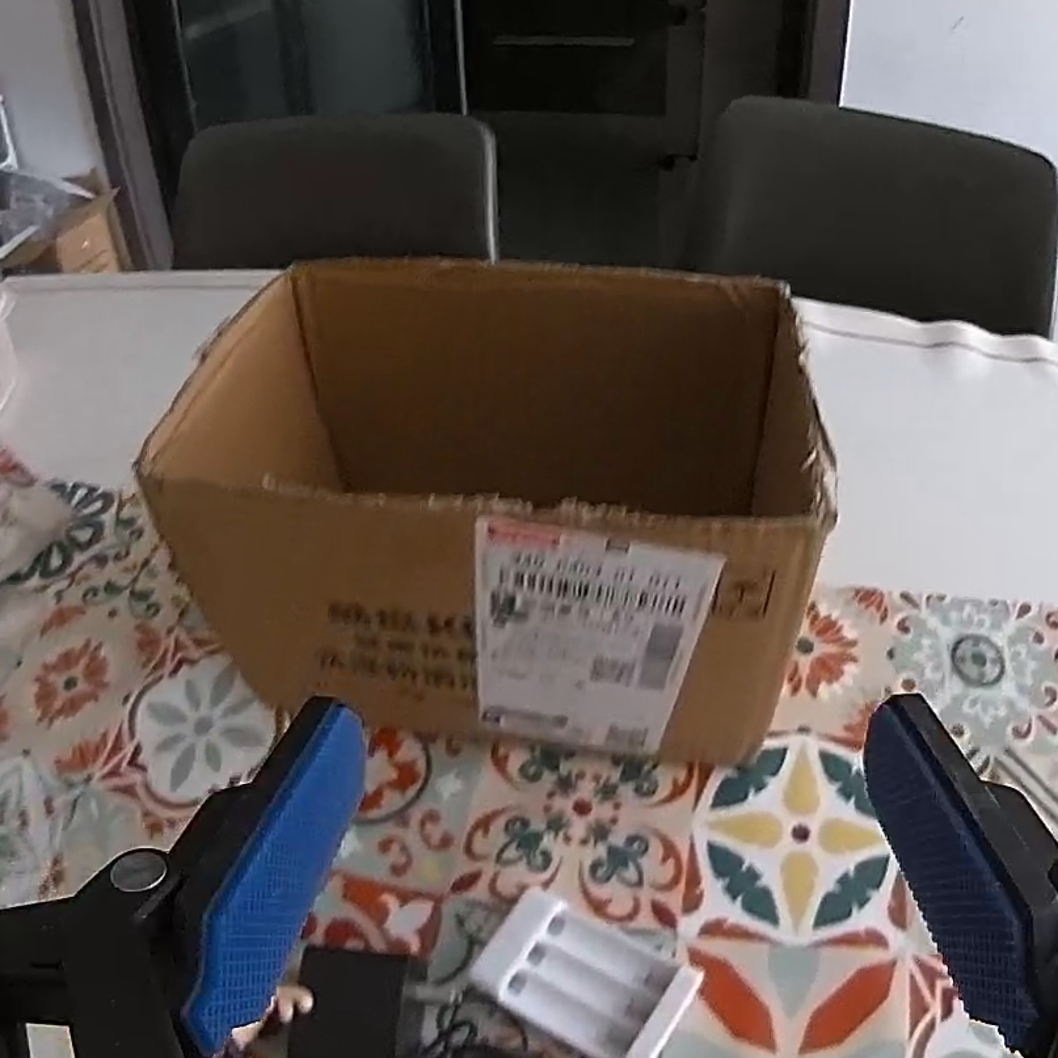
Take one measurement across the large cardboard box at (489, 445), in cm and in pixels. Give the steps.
Physical size ≈ 20.0 cm
Edge pixels: (469, 731), (502, 264)
Size in pixels = √((502 − 469)² + (731 − 264)²) = 468 px
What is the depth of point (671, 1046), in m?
0.24
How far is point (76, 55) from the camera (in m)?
1.30
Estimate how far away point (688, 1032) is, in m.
0.25
